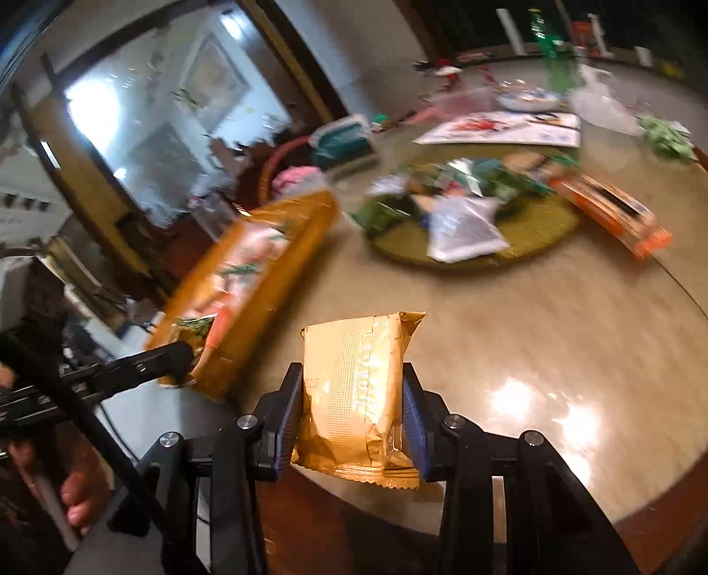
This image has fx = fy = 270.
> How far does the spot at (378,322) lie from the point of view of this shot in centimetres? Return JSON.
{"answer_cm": 11.3}
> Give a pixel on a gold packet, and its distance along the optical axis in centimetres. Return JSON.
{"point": [354, 393], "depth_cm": 9.9}
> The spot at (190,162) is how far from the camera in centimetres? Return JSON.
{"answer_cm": 300.7}
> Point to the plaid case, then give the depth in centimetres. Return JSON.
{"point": null, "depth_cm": null}
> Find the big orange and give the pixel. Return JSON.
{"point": null}
